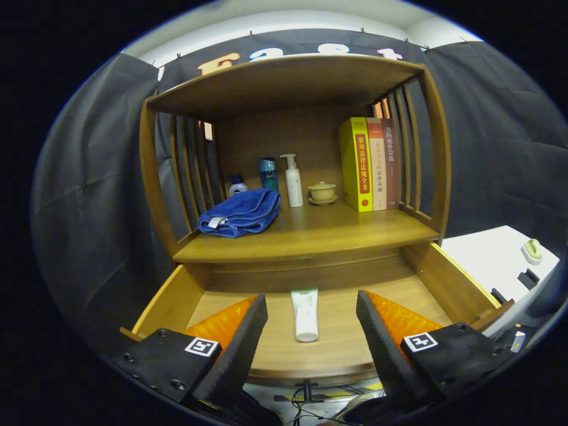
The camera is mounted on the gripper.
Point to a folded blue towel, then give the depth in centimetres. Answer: (240,213), 45 cm
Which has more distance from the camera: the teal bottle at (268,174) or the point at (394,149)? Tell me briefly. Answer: Probably the teal bottle at (268,174).
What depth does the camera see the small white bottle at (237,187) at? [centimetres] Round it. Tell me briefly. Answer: 62 cm.
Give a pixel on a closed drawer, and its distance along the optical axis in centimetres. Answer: This photo doesn't show any closed drawer.
